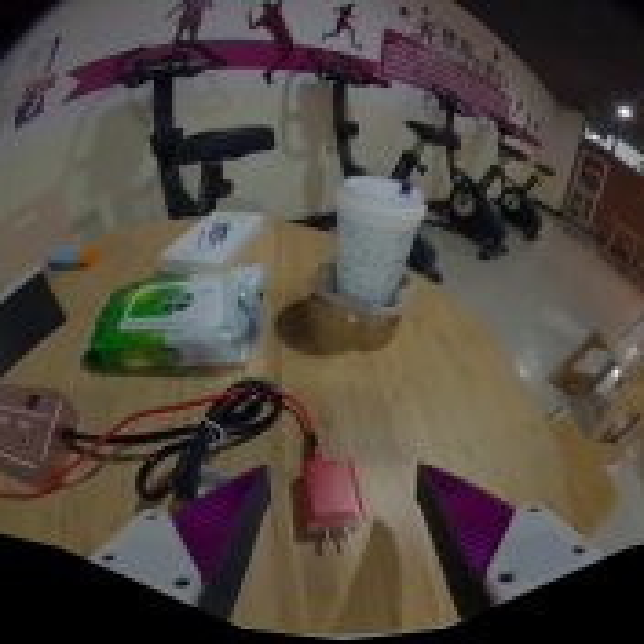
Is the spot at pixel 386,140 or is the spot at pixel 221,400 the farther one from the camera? spot at pixel 386,140
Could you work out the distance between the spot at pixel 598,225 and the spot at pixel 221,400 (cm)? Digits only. 775
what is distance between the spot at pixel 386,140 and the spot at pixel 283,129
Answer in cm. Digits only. 103
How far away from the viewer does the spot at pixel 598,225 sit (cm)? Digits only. 465
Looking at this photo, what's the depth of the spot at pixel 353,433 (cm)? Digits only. 25
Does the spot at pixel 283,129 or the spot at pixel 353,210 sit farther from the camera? spot at pixel 283,129
